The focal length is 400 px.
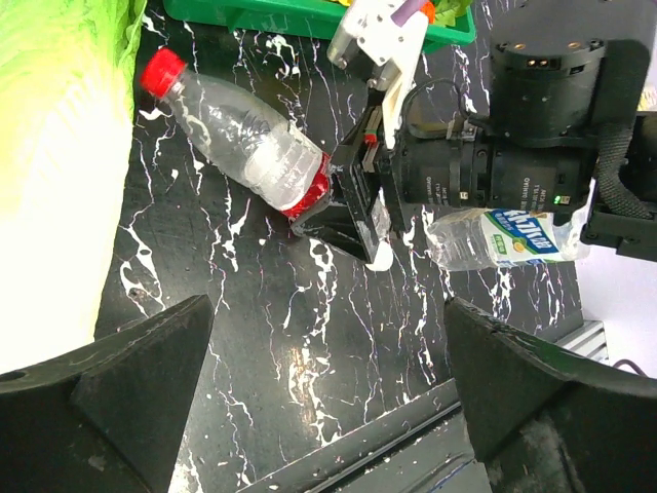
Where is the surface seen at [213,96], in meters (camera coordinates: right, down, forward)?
(-0.081, -0.107, 0.277)

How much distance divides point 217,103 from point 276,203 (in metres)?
0.087

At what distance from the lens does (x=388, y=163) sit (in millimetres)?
245

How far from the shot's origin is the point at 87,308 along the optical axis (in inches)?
8.46

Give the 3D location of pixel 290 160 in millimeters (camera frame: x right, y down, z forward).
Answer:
(-31, -68, 306)

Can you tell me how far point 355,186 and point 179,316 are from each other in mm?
152

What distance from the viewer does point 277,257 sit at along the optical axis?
0.361 meters

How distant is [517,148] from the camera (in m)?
0.236

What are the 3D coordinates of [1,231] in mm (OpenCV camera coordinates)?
(-158, -9, 190)

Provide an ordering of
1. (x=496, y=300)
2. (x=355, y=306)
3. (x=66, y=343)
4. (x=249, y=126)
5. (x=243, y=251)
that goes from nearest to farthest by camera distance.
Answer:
(x=66, y=343) → (x=249, y=126) → (x=243, y=251) → (x=355, y=306) → (x=496, y=300)

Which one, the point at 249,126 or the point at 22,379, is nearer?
the point at 22,379

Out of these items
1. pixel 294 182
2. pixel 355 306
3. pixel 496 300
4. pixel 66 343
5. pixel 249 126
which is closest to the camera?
pixel 66 343

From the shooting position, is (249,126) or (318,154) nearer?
(249,126)

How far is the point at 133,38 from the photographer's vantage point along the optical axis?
0.246 meters

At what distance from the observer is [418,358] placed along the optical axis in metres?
0.458

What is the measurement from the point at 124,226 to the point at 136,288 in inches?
1.78

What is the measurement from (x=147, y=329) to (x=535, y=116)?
0.653ft

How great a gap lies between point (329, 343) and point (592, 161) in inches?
10.26

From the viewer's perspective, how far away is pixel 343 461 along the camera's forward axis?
39.0cm

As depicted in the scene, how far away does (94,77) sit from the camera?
0.715ft

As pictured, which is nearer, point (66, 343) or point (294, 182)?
point (66, 343)

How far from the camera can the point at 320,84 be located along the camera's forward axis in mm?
411

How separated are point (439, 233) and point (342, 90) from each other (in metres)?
0.196
